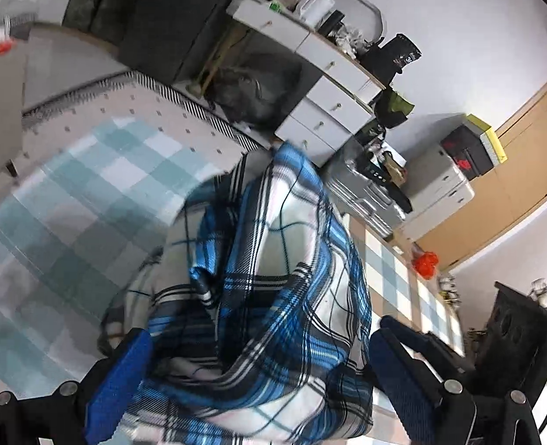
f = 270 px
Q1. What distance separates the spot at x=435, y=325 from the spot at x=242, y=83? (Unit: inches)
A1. 59.8 in

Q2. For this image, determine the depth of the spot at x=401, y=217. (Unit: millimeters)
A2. 1361 mm

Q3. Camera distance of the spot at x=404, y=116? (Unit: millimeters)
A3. 1405 mm

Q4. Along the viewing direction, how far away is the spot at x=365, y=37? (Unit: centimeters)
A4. 118.2 cm

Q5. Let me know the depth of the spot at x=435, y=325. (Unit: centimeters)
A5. 69.1 cm

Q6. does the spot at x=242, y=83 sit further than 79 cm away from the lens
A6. Yes

